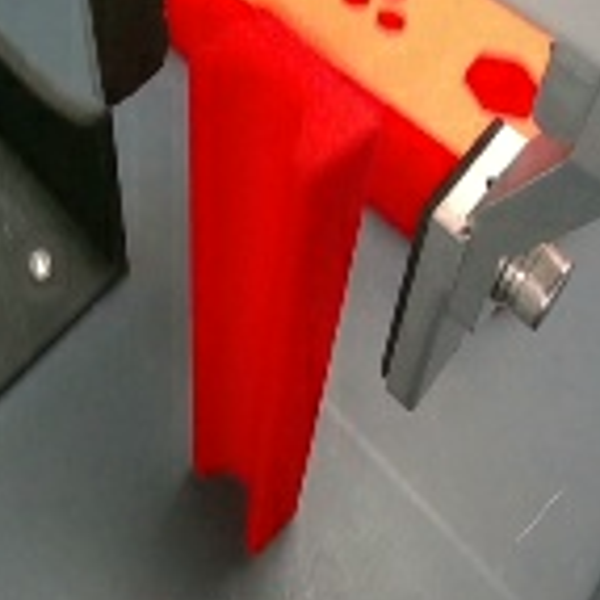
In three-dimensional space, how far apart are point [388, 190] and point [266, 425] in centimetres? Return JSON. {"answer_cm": 15.6}
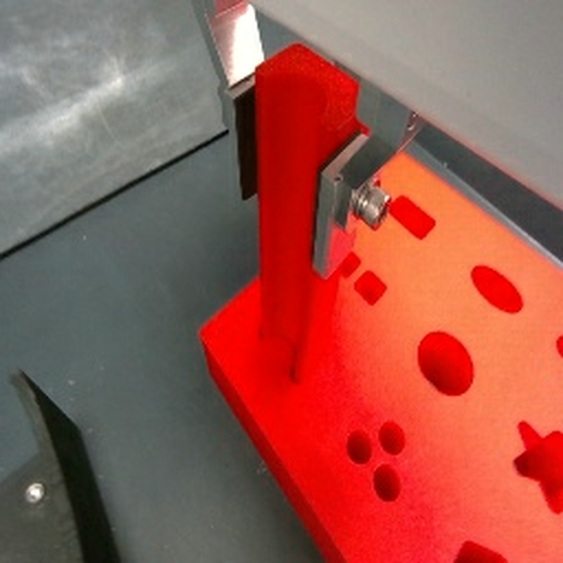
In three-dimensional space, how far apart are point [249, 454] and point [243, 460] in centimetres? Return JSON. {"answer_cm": 0.6}
